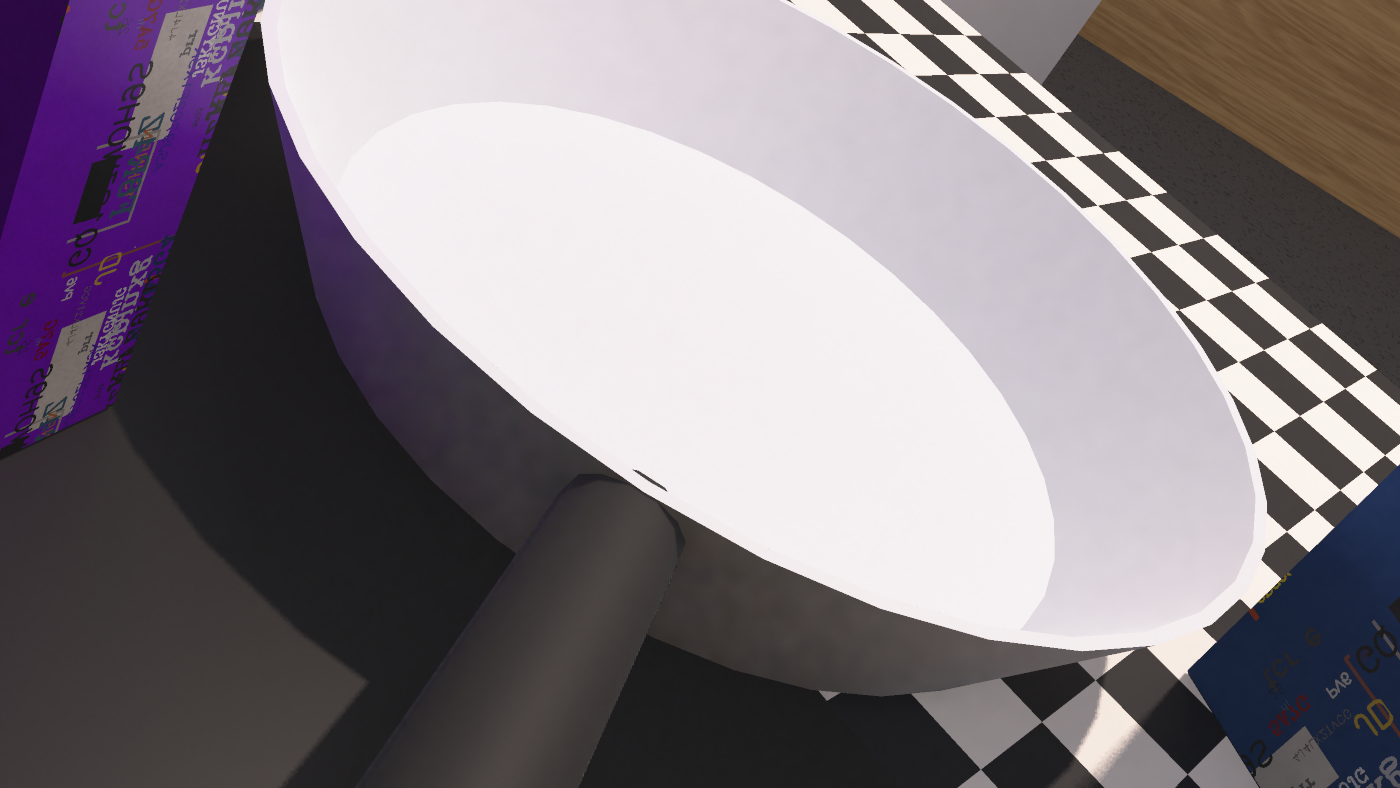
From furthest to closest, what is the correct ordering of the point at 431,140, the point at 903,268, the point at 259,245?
the point at 903,268
the point at 431,140
the point at 259,245

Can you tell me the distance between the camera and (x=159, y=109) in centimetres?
20.7

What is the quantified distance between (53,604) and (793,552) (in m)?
0.143

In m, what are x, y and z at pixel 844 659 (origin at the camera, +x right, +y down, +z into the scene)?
(0.025, 0.046, 0.264)

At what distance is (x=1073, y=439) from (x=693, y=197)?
0.117 m

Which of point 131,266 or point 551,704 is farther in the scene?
point 131,266

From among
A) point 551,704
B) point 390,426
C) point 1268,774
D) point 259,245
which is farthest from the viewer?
point 1268,774

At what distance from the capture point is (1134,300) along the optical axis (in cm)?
39.9

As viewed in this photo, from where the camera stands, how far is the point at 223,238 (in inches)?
11.82

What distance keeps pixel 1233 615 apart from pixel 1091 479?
2.24 inches

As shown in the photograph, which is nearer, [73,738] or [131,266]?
[73,738]

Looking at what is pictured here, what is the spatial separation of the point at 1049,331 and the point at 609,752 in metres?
0.205

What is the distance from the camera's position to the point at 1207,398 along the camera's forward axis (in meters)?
0.370

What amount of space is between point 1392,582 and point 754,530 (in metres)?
0.134

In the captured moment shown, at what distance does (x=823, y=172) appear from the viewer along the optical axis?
431 millimetres

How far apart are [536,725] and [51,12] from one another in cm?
10.1

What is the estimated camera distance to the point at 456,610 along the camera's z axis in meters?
0.256

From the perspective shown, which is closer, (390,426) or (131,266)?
(131,266)

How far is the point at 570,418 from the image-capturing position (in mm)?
305

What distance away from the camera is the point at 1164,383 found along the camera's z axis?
0.380 metres

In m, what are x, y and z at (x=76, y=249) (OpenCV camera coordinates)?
(-0.087, -0.020, 0.212)

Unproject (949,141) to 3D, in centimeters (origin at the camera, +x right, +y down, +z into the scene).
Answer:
(7.0, -7.1, 42.8)

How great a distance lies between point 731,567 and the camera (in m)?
0.238
